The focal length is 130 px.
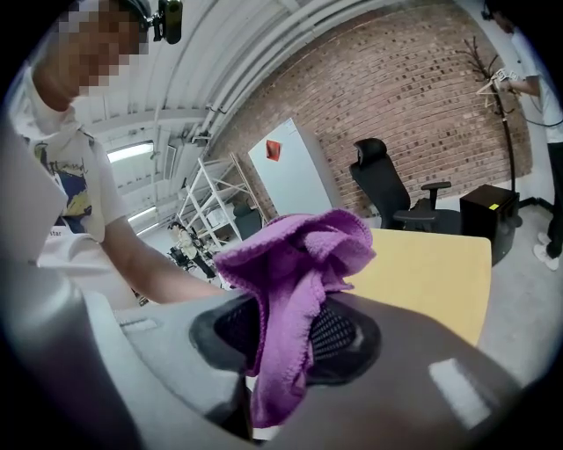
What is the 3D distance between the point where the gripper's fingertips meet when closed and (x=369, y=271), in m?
0.356

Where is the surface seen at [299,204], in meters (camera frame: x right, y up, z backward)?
(0.130, 0.165, -1.109)

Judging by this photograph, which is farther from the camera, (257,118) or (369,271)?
(257,118)

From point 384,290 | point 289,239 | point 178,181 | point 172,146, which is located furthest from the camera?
point 178,181

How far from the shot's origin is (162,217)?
4.209m

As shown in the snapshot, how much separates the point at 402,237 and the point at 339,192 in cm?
110.6

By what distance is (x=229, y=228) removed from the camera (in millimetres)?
3075

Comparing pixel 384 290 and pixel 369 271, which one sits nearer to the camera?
pixel 384 290

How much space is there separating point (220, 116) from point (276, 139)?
1359 millimetres

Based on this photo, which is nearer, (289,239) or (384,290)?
(289,239)

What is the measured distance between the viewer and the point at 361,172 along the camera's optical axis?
78.3 centimetres

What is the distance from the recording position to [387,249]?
376mm

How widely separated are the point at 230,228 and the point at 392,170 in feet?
10.274

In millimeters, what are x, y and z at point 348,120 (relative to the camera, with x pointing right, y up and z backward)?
(643, 1027, -1045)

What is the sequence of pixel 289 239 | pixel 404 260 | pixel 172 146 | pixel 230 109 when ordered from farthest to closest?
pixel 172 146
pixel 230 109
pixel 404 260
pixel 289 239

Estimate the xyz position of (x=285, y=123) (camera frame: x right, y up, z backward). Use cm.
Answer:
(0.9, 74.3, -84.2)

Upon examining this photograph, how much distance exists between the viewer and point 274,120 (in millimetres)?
1432

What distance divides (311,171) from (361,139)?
73.7cm

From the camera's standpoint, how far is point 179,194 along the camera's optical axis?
8.906 ft

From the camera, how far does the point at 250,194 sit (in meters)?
2.091

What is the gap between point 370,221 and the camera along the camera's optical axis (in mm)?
1384

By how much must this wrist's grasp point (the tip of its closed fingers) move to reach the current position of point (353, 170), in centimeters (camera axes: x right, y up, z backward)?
(46.2, 40.8, -67.4)

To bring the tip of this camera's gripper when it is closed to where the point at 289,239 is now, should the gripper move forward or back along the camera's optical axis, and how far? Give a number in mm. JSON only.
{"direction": "back", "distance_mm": 18}

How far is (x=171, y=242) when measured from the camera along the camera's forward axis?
487.3 cm

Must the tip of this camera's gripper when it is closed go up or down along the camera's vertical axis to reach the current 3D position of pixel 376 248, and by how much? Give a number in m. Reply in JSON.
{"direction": "down", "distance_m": 0.034}

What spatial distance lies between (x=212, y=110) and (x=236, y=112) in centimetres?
43.9

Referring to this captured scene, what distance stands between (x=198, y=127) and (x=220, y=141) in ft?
1.624
